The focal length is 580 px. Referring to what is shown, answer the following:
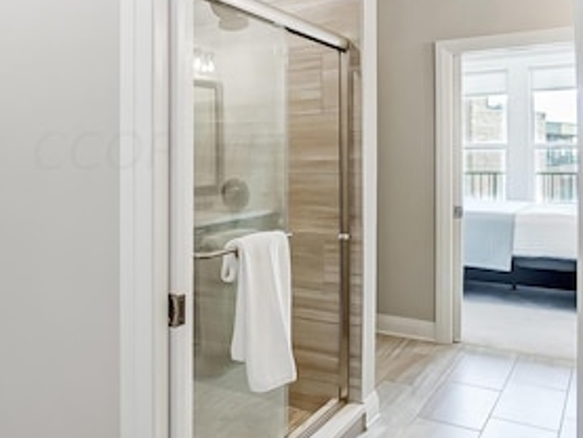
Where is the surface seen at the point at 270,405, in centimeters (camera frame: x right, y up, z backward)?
(-11, -73, -245)

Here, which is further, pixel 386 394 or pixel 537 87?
pixel 537 87

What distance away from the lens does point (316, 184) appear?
2.98 m

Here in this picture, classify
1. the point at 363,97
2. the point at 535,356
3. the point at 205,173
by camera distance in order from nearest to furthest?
1. the point at 205,173
2. the point at 363,97
3. the point at 535,356

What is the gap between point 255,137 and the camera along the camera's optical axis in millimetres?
2406

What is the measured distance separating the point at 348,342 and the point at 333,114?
3.70 feet

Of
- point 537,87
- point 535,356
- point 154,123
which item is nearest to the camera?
point 154,123

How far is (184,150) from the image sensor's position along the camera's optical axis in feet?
4.63

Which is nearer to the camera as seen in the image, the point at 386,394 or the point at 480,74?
the point at 386,394

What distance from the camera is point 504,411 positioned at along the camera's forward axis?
3335 mm

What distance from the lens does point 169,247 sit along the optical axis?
4.66 feet

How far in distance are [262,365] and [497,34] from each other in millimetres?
3093

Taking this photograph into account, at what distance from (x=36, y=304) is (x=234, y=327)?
2.72ft

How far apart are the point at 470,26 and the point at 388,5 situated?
61 centimetres

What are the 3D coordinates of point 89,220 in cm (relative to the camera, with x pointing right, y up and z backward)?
(-54, 0, -146)

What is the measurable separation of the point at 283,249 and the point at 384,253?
2.33 metres

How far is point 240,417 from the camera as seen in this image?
2280 mm

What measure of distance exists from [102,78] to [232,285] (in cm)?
105

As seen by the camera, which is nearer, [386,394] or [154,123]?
[154,123]

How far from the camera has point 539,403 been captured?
3476 millimetres

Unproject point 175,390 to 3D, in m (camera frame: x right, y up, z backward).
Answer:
(-0.30, -0.42, -1.47)

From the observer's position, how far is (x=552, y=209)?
625 centimetres

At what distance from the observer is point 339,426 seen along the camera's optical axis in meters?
2.79
